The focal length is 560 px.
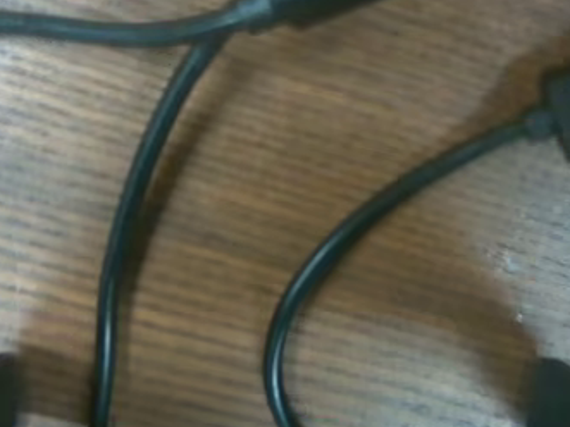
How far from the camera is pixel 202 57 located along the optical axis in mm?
85

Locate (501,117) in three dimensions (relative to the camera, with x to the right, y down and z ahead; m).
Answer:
(0.035, -0.016, 0.090)

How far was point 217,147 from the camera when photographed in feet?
0.30

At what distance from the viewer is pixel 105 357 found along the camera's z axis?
97 mm

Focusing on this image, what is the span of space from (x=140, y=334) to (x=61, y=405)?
0.02m

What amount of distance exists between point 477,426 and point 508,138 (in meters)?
0.05

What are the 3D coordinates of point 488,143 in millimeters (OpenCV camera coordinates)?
(33, -11, 90)

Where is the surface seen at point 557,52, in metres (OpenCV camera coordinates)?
(0.043, -0.026, 0.087)

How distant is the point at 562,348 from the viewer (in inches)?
3.98

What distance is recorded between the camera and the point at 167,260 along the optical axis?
95mm

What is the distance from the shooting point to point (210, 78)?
88 millimetres

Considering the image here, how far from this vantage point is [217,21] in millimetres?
82

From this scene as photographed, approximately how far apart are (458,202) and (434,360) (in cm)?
2.9

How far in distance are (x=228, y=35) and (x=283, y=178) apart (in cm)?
2.4

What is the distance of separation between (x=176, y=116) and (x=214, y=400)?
5.1 cm

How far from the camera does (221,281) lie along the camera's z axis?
96 mm

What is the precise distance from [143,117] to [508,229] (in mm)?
64

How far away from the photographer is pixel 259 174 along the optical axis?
0.09 meters
